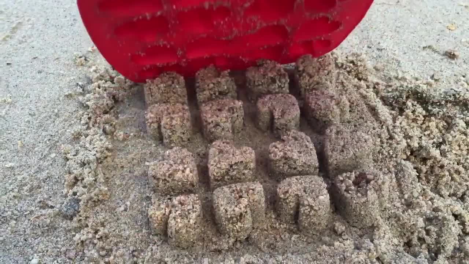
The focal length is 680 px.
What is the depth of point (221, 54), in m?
0.405
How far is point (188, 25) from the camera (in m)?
0.377
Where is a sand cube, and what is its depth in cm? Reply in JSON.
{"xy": [239, 208], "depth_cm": 33.9}
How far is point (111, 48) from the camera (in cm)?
38.2
